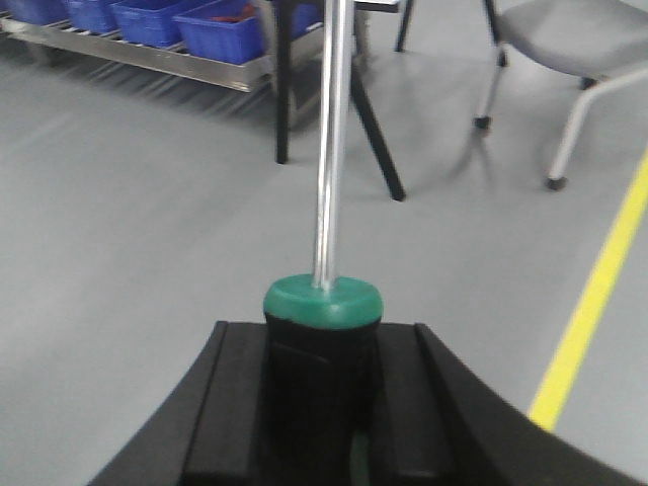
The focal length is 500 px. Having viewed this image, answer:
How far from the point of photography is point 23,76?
3051 millimetres

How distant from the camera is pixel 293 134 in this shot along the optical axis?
215.0cm

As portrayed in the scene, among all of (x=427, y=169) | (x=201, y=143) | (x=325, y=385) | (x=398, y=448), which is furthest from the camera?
(x=201, y=143)

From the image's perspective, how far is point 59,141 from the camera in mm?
2418

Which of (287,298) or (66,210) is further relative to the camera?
(66,210)

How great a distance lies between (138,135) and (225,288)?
1.13 m

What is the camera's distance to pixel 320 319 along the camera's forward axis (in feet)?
0.33

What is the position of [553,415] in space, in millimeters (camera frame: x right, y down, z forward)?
(521, 437, 1145)

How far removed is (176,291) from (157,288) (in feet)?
0.24

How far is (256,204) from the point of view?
1.85 meters

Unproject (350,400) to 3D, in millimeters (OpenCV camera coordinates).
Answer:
(6, 37, 104)

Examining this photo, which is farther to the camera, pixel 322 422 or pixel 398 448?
pixel 322 422

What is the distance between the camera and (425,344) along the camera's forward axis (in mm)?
104

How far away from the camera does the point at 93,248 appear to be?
1818 millimetres

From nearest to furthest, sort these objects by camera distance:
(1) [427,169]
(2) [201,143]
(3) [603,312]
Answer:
(3) [603,312] < (1) [427,169] < (2) [201,143]

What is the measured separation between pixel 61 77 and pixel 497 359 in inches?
112.60

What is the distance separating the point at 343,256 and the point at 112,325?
741mm

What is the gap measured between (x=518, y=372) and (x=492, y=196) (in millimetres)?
645

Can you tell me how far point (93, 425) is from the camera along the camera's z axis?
1.31 metres

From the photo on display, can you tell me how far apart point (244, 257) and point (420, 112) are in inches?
38.95

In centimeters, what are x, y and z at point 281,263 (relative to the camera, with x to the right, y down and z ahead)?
(-13.5, 12.9, 161.8)

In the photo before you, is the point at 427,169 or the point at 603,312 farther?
the point at 427,169

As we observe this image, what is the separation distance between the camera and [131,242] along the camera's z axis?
1.81 metres
